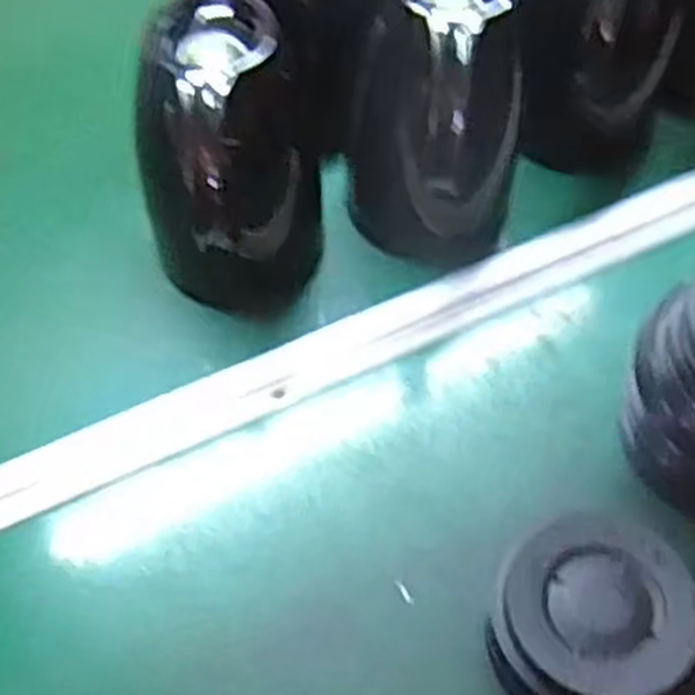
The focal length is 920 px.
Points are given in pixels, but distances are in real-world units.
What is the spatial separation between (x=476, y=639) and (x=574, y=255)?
0.322 m

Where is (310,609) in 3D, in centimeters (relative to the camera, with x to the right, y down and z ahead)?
(-2.3, 16.2, 55.4)

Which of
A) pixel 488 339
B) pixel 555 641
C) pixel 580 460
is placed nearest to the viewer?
pixel 555 641

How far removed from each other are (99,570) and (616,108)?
507mm

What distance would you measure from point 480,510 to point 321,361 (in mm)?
155

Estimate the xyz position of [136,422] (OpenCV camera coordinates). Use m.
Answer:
(-0.146, 0.052, 0.630)

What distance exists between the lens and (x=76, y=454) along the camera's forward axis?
617 millimetres

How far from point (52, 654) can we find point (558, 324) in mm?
418

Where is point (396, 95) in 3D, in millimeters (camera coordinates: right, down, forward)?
(33, -169, 629)

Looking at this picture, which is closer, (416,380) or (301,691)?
(301,691)

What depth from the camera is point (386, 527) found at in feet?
1.929

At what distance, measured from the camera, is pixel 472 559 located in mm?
573

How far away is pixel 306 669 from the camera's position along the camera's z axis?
1.748 ft

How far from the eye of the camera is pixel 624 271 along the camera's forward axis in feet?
2.345

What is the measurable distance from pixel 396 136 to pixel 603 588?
333 millimetres

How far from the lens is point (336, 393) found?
643 mm

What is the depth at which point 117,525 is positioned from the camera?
0.584 meters

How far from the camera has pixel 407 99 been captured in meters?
0.629

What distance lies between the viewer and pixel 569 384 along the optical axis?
0.656 meters

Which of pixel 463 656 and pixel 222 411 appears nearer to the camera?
pixel 463 656

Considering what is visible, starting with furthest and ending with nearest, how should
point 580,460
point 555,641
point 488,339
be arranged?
point 488,339 → point 580,460 → point 555,641

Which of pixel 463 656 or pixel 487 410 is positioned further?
pixel 487 410

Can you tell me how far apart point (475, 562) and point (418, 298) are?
20.9 cm
